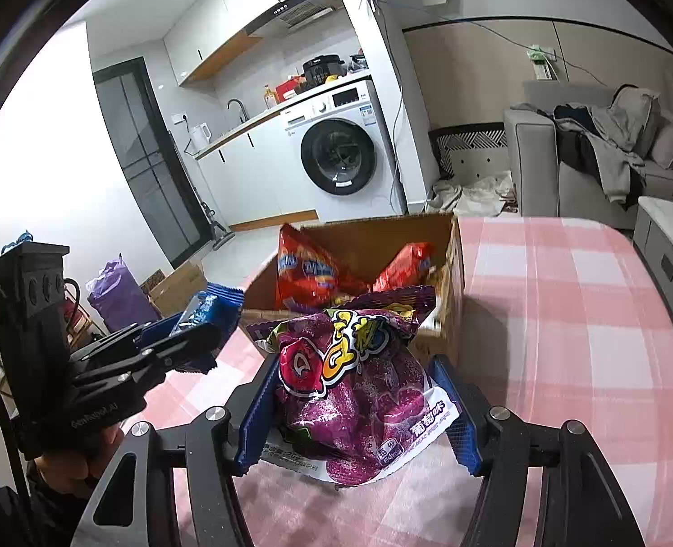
How far does the spot at (329, 420) lie from the point of view of this shot?
8.7 cm

What's the as-the-crow-flies distance from the purple candy bag at (362, 398) to the spot at (532, 144)?
146.3 cm

From where this photo was taken, how far away is the spot at (302, 210)?
235.7 cm

Need depth of the purple candy bag at (362, 398) from the camera.
9.4 cm

Tell me the distance from the camera to the spot at (211, 149).
237.2 cm

Which is at less depth: the spot at (532, 144) or the spot at (312, 358)?
The spot at (312, 358)

What's the distance from my viewpoint to the spot at (349, 249)?
39.3 cm

